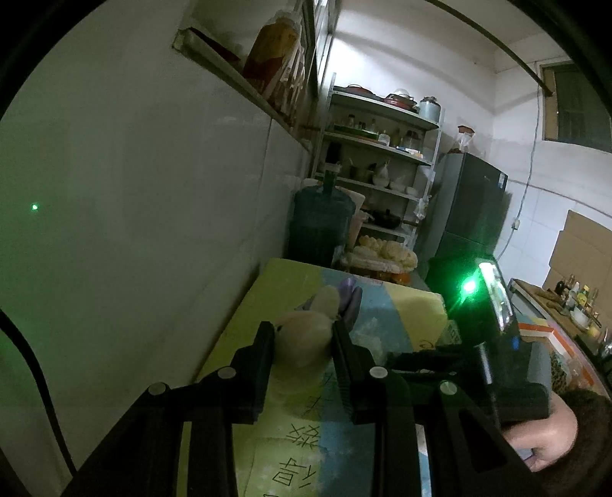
* **the point at (271, 452) distance to camera (millimeters):** 142
* **the cream plush near (302, 337) or the point at (362, 313) nearer camera:** cream plush near (302, 337)
* **range to the white wall near (153, 191) (millimeters):** 102
